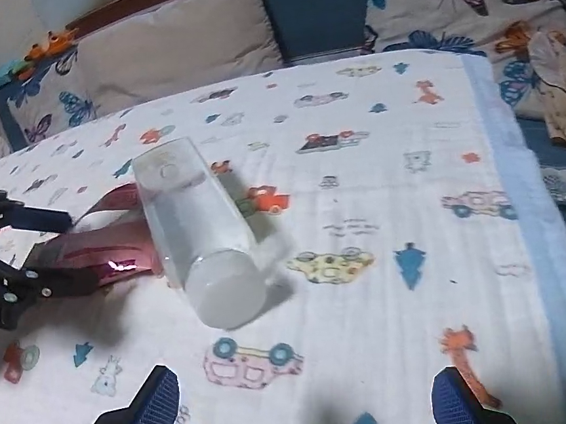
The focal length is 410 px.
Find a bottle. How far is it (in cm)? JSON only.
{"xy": [201, 235], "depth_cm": 21.1}
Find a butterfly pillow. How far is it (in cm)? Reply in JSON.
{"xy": [424, 1], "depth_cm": 83.3}
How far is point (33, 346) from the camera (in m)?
0.242
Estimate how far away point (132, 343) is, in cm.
22.6
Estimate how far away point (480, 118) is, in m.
0.304
